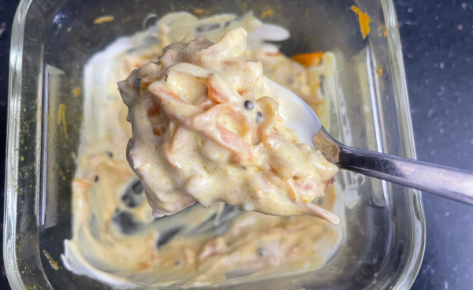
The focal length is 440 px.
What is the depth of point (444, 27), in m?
0.199
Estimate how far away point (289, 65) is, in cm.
18.9
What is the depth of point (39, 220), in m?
0.173
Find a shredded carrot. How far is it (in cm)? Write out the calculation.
Location: (62, 119)
Edges: (61, 104), (66, 138)
Apparent size = sqrt((66 - 61)**2 + (138 - 104)**2) = 34 px
True size ~ 1.4 cm
Depth = focal length * true size / apparent size = 440 * 1.4 / 34 = 18.1 cm
